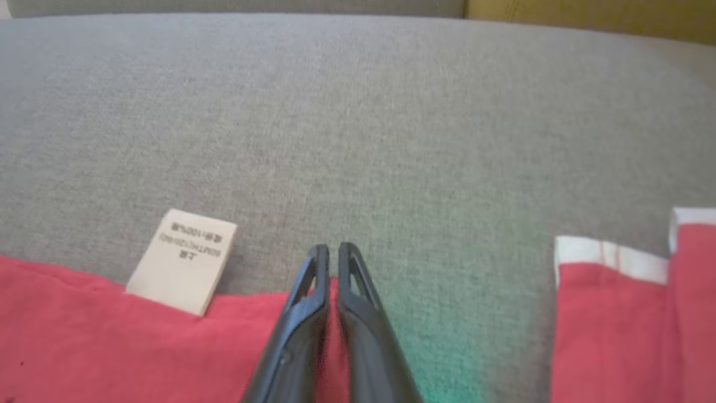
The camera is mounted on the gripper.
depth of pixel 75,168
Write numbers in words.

Fourteen centimetres

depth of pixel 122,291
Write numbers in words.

Ten centimetres

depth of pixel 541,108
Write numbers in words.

Seventeen centimetres

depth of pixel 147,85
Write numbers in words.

Seventeen centimetres

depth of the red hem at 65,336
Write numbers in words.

Nine centimetres

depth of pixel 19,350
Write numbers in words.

Nine centimetres

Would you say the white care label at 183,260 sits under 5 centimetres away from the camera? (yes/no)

No

